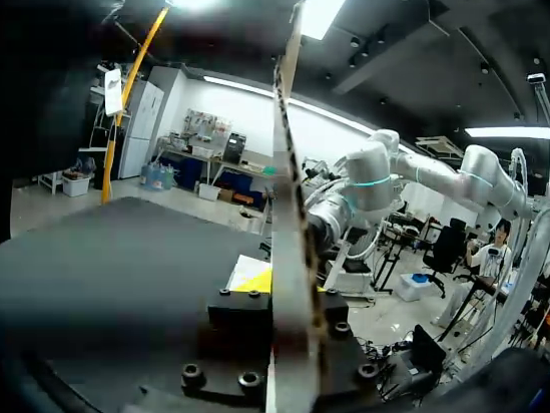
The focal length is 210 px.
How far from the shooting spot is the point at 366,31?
2.033 m

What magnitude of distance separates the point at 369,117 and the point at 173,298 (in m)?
5.335

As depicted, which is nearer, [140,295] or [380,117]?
[140,295]

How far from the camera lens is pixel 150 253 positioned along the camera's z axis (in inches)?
15.64

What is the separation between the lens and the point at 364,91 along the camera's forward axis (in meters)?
3.971

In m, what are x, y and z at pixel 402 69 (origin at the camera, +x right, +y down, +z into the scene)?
(2.186, -2.314, 2.573)

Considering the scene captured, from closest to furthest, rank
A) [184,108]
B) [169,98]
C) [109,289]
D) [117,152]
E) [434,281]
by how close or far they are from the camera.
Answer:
[109,289]
[434,281]
[117,152]
[169,98]
[184,108]

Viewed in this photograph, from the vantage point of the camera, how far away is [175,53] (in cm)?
369.3

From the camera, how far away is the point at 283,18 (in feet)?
7.331

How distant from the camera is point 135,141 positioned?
3.286 metres

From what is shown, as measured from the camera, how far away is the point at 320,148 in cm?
463.7

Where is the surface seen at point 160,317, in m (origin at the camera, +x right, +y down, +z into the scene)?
(-0.169, 0.166, 0.249)

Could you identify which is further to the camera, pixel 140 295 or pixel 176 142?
pixel 176 142

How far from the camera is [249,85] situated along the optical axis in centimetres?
412.5

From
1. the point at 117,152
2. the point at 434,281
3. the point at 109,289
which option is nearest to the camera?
the point at 109,289

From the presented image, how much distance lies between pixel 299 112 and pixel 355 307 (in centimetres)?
416.1

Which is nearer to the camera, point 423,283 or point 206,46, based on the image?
point 423,283

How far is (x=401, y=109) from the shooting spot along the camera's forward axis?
4094mm

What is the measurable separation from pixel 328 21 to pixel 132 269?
2.234 m

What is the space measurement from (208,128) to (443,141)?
5253mm

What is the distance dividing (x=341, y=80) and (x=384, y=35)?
1685mm

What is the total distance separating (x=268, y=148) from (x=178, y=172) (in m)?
2.037

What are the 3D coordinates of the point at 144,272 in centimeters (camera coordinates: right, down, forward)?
(-24.5, 12.7, 33.1)
